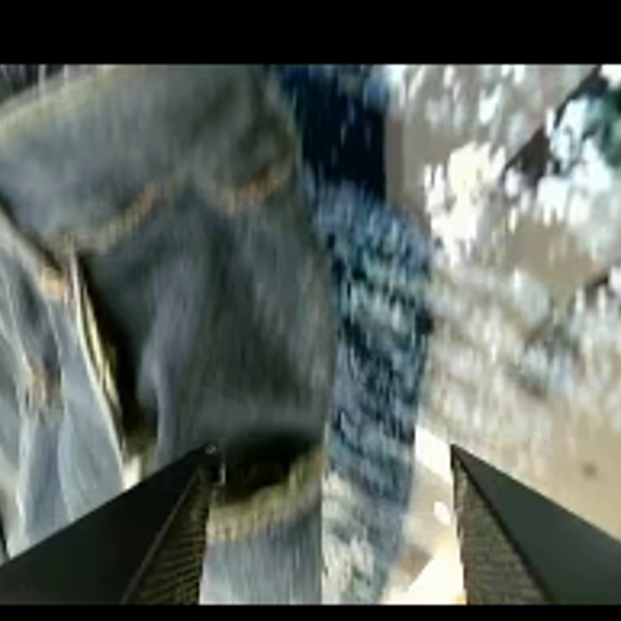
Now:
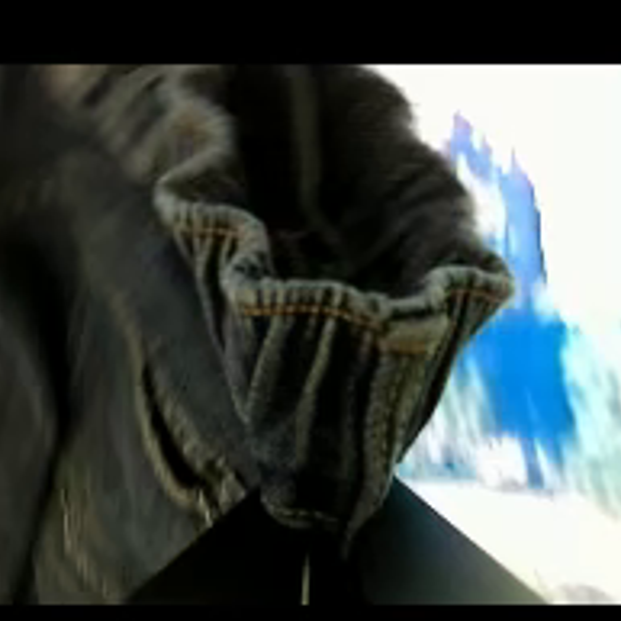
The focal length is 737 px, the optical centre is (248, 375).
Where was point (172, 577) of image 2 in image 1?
on the gripper
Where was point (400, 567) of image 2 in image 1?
on the gripper
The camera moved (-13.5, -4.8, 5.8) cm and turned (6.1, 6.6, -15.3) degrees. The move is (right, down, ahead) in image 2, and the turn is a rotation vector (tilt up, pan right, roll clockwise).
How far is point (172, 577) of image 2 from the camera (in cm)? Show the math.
Same point in image 1: it moves with the camera, so can't triangulate
Estimated depth ≈ 10.5 cm
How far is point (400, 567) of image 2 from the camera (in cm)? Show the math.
Same point in image 1: it moves with the camera, so can't triangulate
Estimated depth ≈ 10.9 cm
